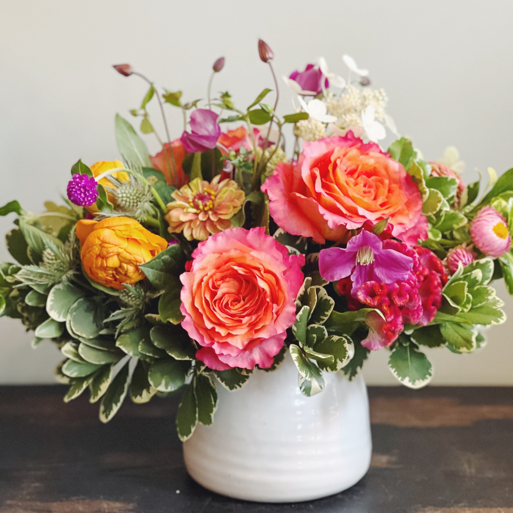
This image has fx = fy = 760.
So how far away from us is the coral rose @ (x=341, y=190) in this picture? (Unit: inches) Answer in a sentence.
Relative to the camera, the coral rose @ (x=341, y=190) sits at a depth of 21.7 in.
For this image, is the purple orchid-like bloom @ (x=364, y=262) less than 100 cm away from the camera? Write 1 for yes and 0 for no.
1
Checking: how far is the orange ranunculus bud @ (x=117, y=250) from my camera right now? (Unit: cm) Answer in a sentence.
Along the camera's viewing axis, the orange ranunculus bud @ (x=117, y=250) is 54.9 cm out.
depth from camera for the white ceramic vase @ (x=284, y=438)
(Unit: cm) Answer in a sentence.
Along the camera's viewing axis, the white ceramic vase @ (x=284, y=438) is 60.9 cm out.
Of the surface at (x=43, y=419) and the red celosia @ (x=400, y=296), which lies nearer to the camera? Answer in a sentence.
Out of the surface at (x=43, y=419) and the red celosia @ (x=400, y=296), closest to the camera is the red celosia @ (x=400, y=296).
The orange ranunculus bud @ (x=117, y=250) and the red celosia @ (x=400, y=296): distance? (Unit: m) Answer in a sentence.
The real-world distance between the orange ranunculus bud @ (x=117, y=250) and the red celosia @ (x=400, y=296) is approximately 0.206 m.
